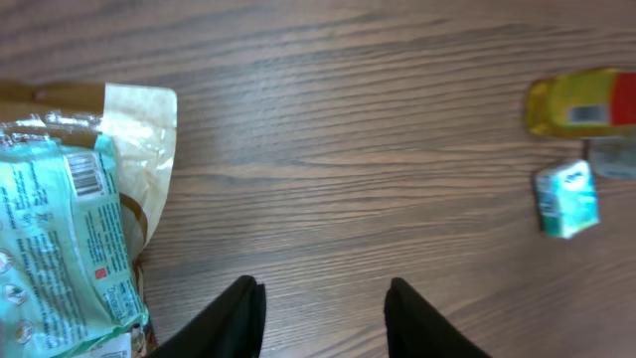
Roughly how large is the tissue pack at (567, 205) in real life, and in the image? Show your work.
True size ≈ 8.0 cm
Edge pixels: (559, 163), (573, 235)
Apparent size = √((573 − 559)² + (235 − 163)²) = 73 px
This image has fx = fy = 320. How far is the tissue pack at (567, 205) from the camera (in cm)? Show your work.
Depth = focal length × true size ÷ apparent size = 320 × 8.0 ÷ 73 = 35.1 cm
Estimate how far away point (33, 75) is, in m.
0.202
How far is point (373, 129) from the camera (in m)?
0.283
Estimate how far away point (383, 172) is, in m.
0.292
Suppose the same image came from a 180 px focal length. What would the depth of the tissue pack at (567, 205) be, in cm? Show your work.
Depth = focal length × true size ÷ apparent size = 180 × 8.0 ÷ 73 = 19.7 cm
